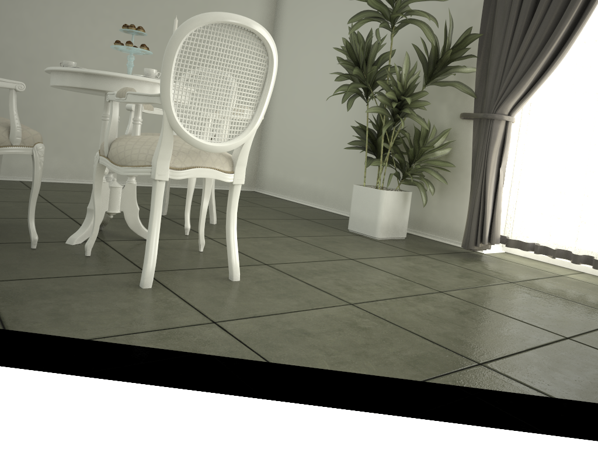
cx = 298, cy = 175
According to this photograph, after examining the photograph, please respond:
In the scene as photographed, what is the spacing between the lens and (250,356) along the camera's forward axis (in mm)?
1458

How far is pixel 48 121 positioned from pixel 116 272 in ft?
9.87

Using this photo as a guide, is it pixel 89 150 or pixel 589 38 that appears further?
pixel 89 150

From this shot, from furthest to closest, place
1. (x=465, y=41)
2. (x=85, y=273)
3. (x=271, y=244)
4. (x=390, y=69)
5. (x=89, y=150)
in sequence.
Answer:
(x=89, y=150), (x=390, y=69), (x=465, y=41), (x=271, y=244), (x=85, y=273)

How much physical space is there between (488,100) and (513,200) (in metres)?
0.68

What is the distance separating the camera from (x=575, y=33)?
299 cm

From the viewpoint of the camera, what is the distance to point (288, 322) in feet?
5.81

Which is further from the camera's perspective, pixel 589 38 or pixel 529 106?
pixel 529 106

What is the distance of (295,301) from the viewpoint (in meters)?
2.01

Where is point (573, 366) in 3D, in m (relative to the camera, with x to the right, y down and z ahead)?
(0.89, 0.62, 1.68)

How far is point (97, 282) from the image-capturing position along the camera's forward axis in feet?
6.41

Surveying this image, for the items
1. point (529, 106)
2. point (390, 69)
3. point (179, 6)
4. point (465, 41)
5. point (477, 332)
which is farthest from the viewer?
point (179, 6)

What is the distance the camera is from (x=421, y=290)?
2.41 metres

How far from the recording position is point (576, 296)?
8.75 ft

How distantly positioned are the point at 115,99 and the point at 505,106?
7.71 feet

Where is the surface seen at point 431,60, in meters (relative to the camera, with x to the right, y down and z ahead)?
(0.91, -0.79, 3.53)

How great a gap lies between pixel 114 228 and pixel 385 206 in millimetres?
1822

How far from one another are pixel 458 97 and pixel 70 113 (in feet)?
11.1

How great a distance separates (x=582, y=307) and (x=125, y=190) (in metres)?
2.33

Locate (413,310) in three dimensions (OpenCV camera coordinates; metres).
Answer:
(0.46, 0.54, 2.09)

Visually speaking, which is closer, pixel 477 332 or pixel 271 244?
pixel 477 332

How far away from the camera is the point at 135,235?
2.84m

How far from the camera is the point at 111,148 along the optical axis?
2154 millimetres
